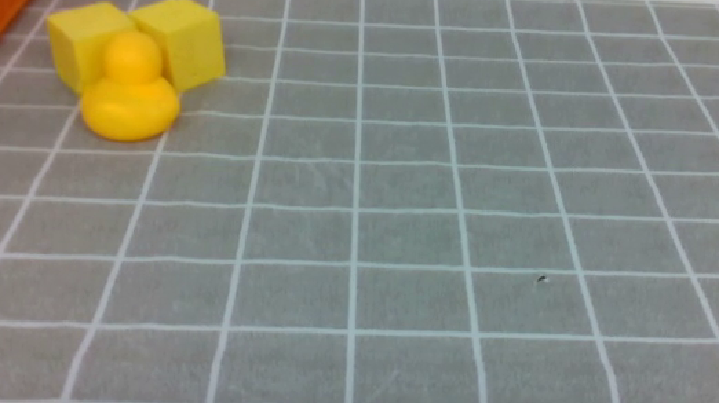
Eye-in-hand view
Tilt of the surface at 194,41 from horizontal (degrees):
90
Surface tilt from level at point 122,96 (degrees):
21
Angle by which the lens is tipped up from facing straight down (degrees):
53
